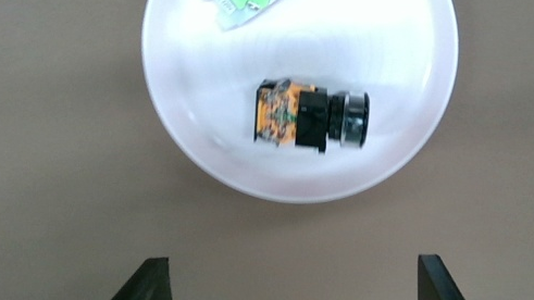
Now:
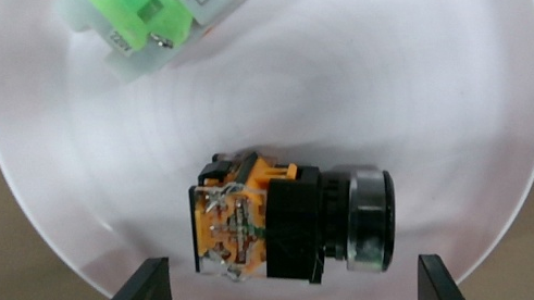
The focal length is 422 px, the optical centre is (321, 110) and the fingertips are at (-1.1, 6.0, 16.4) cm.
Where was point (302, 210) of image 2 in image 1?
[319, 106]
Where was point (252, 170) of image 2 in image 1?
[290, 84]
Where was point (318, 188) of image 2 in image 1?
[327, 97]
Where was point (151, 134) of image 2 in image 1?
[227, 64]
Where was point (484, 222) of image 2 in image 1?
[421, 120]
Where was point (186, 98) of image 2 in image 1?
[252, 43]
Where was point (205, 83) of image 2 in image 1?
[264, 35]
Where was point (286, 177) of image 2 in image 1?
[309, 90]
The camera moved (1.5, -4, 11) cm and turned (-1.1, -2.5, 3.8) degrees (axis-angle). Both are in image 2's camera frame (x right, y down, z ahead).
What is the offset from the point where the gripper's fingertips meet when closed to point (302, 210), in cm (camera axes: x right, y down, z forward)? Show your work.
In image 1: (319, 106)
Lens distortion: small
Corrected for the turn = (319, 106) rotated by (1.1, 2.5, -3.8) degrees = (337, 97)
Disparity in y = 97 - 210 = -113 px
Pixels from centre = 97 - 110 = -13 px
Depth = (focal length * move down - pixels from centre * move ahead) / disparity = (422 * (-4) - (-13) * 11) / (-113) = (-1688 - (-143)) / (-113) = -1545 / (-113) = 13.7 cm
Right of the camera = (x - centre x) * depth / focal length = (302 - 321) * 13.7 / 422 = -0.6 cm
Down from the camera = (y - centre y) * depth / focal length = (210 - 110) * 13.7 / 422 = 3.2 cm
From the fingertips = (right, down, depth) - fingertips = (-0.6, 3.2, 13.7) - (-1.1, 6.0, 16.4) = (0.5, -2.8, -2.7) cm
Between the fingers? no
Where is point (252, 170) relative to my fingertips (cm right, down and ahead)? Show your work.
In image 1: (290, 84)
Lens distortion: small
Corrected for the turn = (290, 84) rotated by (1.1, 2.5, -3.8) degrees = (307, 77)
Disparity in y = 77 - 170 = -93 px
Pixels from centre = 77 - 110 = -33 px
Depth = (focal length * move down - pixels from centre * move ahead) / disparity = (422 * (-4) - (-33) * 11) / (-93) = (-1688 - (-363)) / (-93) = -1325 / (-93) = 14.2 cm
Right of the camera = (x - centre x) * depth / focal length = (252 - 321) * 14.2 / 422 = -2.3 cm
Down from the camera = (y - centre y) * depth / focal length = (170 - 110) * 14.2 / 422 = 2.0 cm
From the fingertips = (right, down, depth) - fingertips = (-2.3, 2.0, 14.2) - (-1.1, 6.0, 16.4) = (-1.2, -4.0, -2.2) cm
Between the fingers? no
